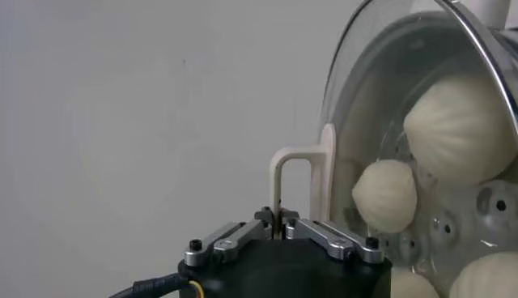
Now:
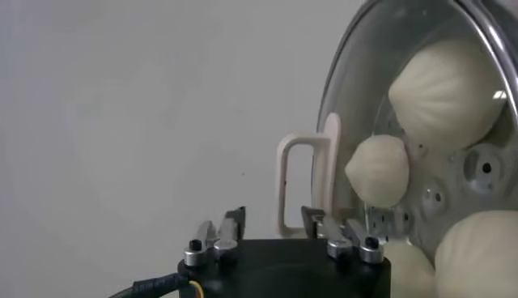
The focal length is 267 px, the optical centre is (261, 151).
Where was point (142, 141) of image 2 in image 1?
[146, 148]
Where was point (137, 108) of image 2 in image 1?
[143, 115]
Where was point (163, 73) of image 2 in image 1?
[171, 81]
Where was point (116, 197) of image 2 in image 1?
[114, 203]
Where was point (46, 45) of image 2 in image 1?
[55, 48]
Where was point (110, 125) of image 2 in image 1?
[114, 131]
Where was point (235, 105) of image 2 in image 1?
[242, 118]
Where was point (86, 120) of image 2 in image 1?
[89, 124]
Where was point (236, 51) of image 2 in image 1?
[246, 64]
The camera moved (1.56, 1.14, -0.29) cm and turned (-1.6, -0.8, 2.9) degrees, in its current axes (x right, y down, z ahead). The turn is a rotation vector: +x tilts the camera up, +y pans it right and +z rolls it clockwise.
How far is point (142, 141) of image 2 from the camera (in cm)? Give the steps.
In image 1: (146, 148)
Lens distortion: small
With the camera's turn undone = (146, 148) rotated by (1.6, 0.8, -2.9) degrees = (150, 146)
Shift in x = 150 − 142 = 8 px, too small to triangulate
Estimated depth ≈ 53.2 cm
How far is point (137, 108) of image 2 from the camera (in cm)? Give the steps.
In image 1: (143, 115)
Lens distortion: small
With the camera's turn undone = (143, 115) rotated by (1.6, 0.8, -2.9) degrees = (145, 114)
Shift in x = 145 − 137 = 8 px, too small to triangulate
Estimated depth ≈ 51.8 cm
